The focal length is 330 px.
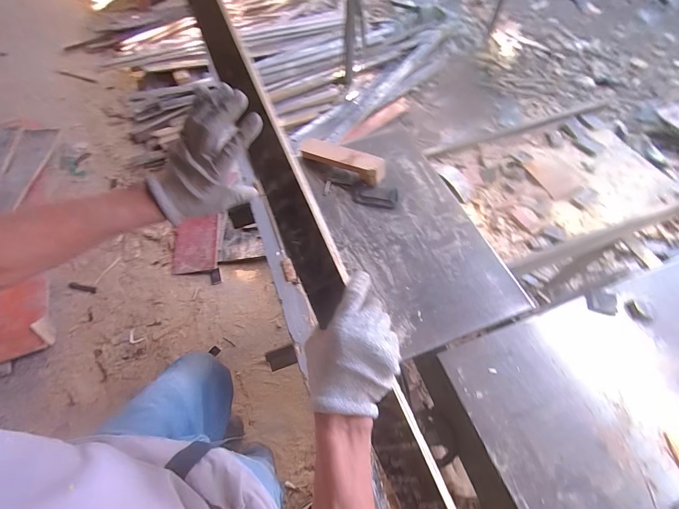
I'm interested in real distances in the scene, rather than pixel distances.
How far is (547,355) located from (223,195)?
750 mm

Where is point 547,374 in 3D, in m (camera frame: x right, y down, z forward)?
(0.450, 0.261, 0.714)

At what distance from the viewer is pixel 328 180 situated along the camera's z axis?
1051mm

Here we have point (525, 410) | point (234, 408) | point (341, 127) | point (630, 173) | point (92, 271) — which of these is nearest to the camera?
point (525, 410)

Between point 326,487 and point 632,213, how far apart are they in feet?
4.044

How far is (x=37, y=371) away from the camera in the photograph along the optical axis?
4.924 ft

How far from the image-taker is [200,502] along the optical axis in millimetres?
356

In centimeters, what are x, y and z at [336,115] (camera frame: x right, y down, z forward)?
(-1.9, -97.3, 231.0)

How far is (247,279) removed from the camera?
1.767m

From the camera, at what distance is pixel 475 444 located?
777 mm

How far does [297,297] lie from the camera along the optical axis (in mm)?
768

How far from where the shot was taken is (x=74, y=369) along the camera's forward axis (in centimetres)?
151.0

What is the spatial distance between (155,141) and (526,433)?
2.501m

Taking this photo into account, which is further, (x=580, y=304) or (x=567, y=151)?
(x=567, y=151)

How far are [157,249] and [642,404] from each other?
2.060 meters

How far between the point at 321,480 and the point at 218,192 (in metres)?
0.366

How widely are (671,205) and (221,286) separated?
5.952 feet

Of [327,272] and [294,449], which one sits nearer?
[327,272]

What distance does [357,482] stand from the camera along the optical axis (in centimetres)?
30.7

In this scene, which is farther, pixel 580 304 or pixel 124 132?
pixel 124 132

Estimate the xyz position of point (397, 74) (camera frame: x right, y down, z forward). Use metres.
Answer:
(0.431, -1.345, 2.459)

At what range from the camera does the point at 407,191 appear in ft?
3.300

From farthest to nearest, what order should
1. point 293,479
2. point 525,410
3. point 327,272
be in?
point 293,479
point 525,410
point 327,272
